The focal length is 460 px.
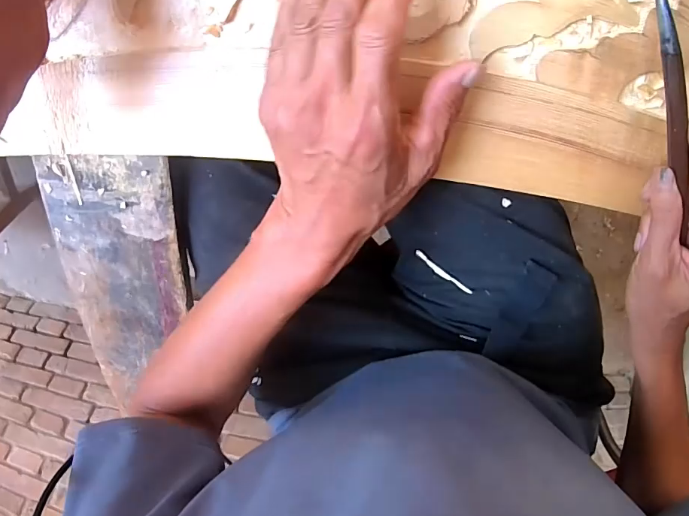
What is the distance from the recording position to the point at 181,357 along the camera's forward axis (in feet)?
1.079

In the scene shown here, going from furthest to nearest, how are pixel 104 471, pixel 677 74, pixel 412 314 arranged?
pixel 412 314 > pixel 104 471 > pixel 677 74

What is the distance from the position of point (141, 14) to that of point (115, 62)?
0.139ft

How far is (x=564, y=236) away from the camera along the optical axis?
36.4 cm

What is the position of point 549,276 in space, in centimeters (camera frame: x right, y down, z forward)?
(17.0, 1.4, 35.5)

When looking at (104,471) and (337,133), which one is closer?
(337,133)

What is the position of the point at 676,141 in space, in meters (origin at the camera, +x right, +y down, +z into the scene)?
(0.209, -0.073, 0.226)

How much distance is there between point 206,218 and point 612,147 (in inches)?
13.50

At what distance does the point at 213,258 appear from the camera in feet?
1.415

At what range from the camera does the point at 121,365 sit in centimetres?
54.0

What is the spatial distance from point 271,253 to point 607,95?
0.246m

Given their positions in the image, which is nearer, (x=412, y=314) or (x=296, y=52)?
(x=296, y=52)

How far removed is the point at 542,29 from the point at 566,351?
26.8 cm

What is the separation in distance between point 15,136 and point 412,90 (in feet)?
1.007

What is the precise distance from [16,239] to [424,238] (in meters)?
1.350

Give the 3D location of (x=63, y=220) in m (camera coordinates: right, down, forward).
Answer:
(-0.278, -0.041, 0.400)

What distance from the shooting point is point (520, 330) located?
1.180ft

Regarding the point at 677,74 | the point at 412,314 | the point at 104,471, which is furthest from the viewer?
the point at 412,314

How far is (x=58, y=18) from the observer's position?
25.0 centimetres

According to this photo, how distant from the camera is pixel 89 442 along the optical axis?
0.278 m

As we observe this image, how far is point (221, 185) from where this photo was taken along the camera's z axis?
0.394 metres

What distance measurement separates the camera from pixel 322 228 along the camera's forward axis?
27.2 cm
